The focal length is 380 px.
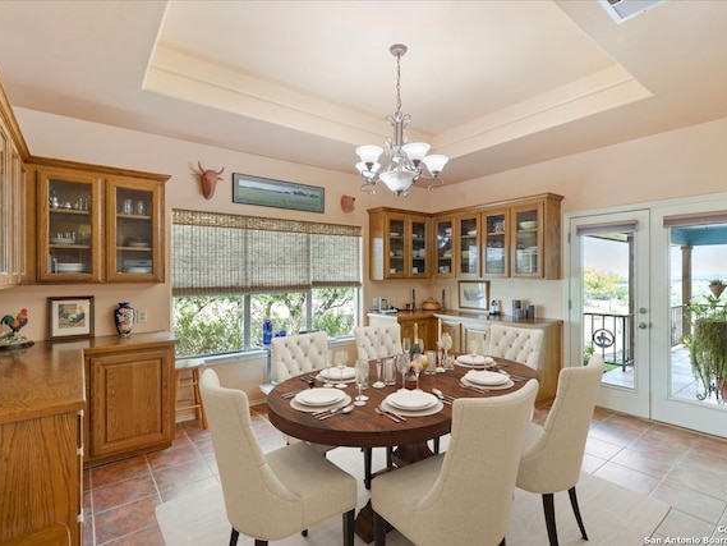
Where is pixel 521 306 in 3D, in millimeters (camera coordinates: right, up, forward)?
(1899, -396, 4508)

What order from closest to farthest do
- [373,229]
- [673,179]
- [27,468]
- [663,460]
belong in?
[27,468] → [663,460] → [673,179] → [373,229]

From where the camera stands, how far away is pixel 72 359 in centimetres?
255

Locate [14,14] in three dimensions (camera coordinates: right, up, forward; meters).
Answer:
(-1.77, 1.31, 2.05)

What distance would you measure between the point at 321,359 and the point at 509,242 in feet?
8.59

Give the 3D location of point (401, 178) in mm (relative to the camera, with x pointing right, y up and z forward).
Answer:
(253, 614, 2488)

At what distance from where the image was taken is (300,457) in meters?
2.02

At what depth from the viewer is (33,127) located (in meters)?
3.18

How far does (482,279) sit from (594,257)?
1.32 meters

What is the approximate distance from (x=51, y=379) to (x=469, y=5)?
3.11 metres

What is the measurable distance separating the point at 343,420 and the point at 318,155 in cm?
311

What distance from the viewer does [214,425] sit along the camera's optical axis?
5.40 feet

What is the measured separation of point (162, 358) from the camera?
3198 millimetres

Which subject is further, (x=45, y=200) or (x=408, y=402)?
(x=45, y=200)

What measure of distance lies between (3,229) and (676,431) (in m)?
5.20

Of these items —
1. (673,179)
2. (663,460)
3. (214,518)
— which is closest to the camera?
(214,518)

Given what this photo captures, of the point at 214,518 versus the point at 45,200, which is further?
the point at 45,200

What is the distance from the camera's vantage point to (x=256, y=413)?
396 cm

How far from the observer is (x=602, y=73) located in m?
2.92

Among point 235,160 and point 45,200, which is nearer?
point 45,200

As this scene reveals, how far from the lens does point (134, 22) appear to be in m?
2.09

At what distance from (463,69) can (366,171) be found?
3.97 ft

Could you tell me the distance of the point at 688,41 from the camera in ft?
6.81
